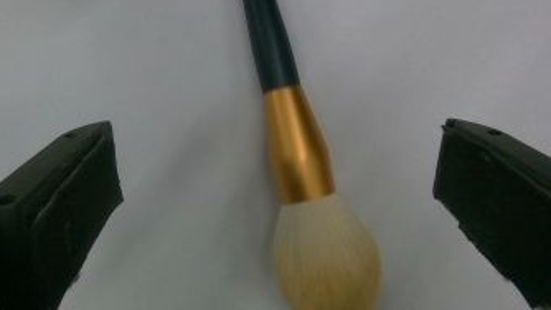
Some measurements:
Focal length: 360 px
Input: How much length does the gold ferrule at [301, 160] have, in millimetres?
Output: around 45 millimetres
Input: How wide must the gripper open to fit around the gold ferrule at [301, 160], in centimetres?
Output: It measures about 2.2 centimetres.
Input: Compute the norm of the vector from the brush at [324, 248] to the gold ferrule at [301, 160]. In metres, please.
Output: ~0.033 metres
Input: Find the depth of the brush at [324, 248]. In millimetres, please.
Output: Close to 126 millimetres.
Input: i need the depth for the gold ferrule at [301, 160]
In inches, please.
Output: It's about 5.5 inches away.
